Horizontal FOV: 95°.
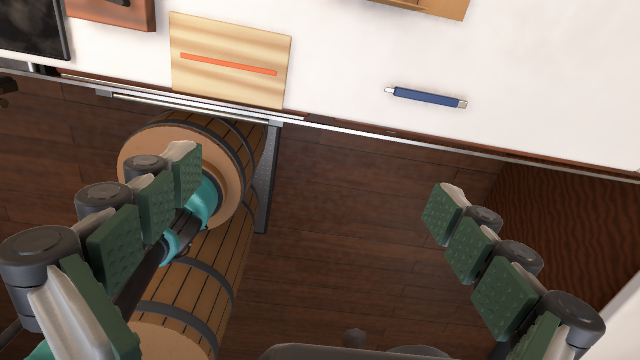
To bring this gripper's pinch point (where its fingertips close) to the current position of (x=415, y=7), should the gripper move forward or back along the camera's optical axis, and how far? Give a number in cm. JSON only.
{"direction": "forward", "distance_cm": 32.1}

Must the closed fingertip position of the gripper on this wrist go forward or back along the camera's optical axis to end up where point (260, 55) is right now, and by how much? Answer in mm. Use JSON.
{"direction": "forward", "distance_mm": 402}

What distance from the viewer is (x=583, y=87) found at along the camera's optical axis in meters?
0.600

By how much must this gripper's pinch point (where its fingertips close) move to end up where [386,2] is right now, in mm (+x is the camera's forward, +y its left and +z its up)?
(337, -111, 296)

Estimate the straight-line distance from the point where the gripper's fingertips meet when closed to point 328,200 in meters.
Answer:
1.633

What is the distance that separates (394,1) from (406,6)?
1.50 inches

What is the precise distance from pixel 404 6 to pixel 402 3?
1.38 inches

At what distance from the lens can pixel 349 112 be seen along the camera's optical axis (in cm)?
61.5

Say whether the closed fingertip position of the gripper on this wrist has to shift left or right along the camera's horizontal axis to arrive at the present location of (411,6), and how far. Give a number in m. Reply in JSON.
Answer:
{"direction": "right", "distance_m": 0.147}

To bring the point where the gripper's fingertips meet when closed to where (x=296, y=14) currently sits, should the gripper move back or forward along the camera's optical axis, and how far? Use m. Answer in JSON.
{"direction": "forward", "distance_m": 0.379}

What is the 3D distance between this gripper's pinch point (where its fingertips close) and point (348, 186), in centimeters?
159.4

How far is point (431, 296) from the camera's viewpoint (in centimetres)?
219.5

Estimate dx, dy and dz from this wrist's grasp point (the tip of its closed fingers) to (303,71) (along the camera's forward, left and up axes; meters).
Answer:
(0.425, 0.032, 0.214)

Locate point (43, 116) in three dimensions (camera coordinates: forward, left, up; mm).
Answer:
(1504, 1419, 326)

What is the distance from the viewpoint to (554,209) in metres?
1.275

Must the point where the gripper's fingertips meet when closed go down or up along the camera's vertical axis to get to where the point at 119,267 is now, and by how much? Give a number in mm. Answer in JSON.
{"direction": "down", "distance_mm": 24}

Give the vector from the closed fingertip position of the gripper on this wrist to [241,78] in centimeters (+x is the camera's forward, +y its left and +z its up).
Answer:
(42.1, 15.2, 19.9)

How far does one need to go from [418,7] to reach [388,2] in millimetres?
50

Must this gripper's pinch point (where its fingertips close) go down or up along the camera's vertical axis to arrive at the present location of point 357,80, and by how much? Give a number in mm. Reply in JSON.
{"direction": "up", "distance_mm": 200}

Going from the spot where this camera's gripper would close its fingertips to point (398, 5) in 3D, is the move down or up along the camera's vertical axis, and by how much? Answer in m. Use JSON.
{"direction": "up", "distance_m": 0.294}
